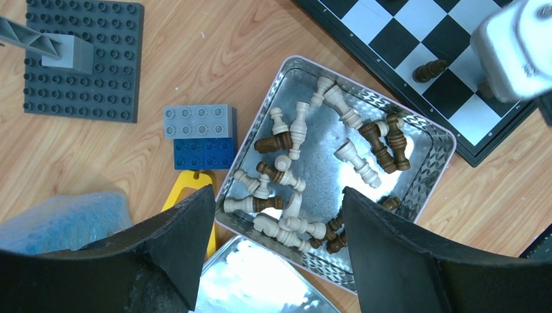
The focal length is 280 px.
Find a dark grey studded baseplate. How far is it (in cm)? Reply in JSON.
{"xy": [96, 96], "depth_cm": 30.6}
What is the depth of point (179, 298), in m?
0.097
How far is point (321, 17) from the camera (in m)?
0.273
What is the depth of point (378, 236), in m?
0.095
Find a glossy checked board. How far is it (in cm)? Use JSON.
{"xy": [399, 34], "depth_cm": 26.9}
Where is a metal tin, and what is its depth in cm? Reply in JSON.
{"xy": [328, 174], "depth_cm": 29.9}
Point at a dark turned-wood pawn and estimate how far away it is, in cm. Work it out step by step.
Location: (271, 143)
Endpoints: (254, 146), (291, 139)
Size in pixels = √((291 − 254)² + (146 − 139)²) = 38 px
Actual size ≈ 3.8 cm
Distance from the camera = focal length × actual size / size in pixels = 280 × 3.8 / 38 = 28.0 cm
